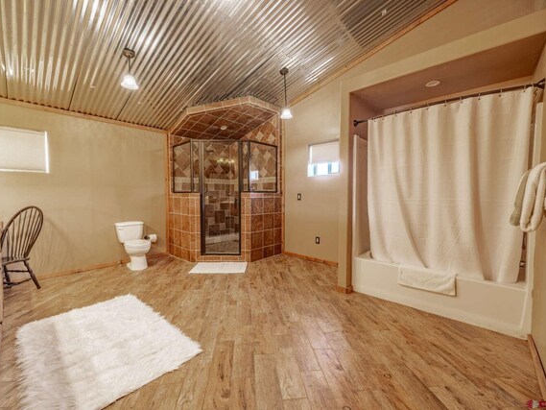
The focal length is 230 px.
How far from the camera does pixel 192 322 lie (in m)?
1.96

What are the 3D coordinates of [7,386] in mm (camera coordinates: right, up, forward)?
(-1509, -1028, 1268)

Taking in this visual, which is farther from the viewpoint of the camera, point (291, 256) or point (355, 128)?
point (291, 256)

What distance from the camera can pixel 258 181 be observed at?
420 cm

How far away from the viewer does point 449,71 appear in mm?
2033

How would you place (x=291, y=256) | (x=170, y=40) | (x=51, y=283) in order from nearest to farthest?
1. (x=170, y=40)
2. (x=51, y=283)
3. (x=291, y=256)

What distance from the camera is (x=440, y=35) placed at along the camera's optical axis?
2.55 m

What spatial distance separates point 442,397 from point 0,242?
374 centimetres

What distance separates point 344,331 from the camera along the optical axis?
1.86 meters

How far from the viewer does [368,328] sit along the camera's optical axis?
6.25 ft

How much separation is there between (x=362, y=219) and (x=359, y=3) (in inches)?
86.8

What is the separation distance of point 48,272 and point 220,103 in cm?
323

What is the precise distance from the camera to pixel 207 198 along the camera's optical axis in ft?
14.7

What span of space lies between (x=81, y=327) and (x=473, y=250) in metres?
3.30

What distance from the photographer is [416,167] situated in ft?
7.48

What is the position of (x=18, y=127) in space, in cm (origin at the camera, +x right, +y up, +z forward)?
(-311, 95, 273)

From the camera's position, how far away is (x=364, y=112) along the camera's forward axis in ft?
8.92

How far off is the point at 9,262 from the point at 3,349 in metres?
1.27

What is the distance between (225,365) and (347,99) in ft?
8.63

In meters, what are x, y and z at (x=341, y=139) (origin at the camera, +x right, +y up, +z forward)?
(0.74, 0.71, 2.55)

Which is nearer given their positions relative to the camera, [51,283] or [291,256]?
[51,283]

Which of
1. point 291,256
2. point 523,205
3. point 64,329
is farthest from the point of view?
point 291,256
